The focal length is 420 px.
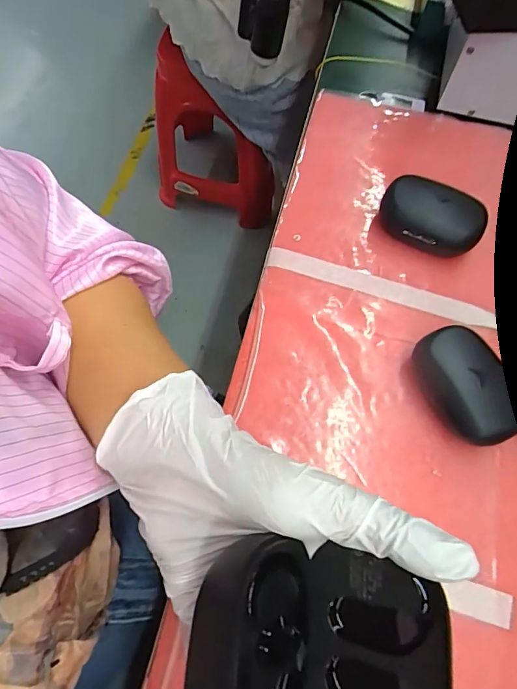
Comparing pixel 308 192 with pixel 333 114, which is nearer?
pixel 308 192

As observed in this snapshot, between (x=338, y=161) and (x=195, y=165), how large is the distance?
1.282m

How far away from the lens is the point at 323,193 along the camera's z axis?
391 millimetres

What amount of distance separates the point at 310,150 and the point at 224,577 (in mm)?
372

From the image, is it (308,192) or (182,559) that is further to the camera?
(308,192)

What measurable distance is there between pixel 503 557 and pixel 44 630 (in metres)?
0.267

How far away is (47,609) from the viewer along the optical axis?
16.9 centimetres

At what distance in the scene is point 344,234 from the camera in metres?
0.379

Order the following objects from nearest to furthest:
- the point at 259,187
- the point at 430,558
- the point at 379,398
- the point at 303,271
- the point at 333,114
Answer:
the point at 430,558, the point at 379,398, the point at 303,271, the point at 333,114, the point at 259,187

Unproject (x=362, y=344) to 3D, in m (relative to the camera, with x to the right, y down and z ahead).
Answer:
(0.082, 0.000, 0.336)

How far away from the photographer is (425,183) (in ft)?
1.178

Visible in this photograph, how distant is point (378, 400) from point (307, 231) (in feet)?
0.530

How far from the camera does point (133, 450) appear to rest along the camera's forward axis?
7.33 inches

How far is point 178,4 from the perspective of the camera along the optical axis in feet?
2.751

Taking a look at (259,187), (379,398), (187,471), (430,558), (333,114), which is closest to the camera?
(430,558)

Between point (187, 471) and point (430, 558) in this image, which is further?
point (187, 471)

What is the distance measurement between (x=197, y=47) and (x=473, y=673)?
1.061 meters

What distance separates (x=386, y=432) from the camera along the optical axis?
306 mm

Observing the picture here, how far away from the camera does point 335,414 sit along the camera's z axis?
1.022 feet

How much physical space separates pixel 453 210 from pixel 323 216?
10.8cm

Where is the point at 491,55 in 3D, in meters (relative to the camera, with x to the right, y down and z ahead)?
(0.210, -0.262, 0.383)

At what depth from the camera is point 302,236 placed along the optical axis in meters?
0.376

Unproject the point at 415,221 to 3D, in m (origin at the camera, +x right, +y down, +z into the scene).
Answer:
(0.129, -0.101, 0.347)
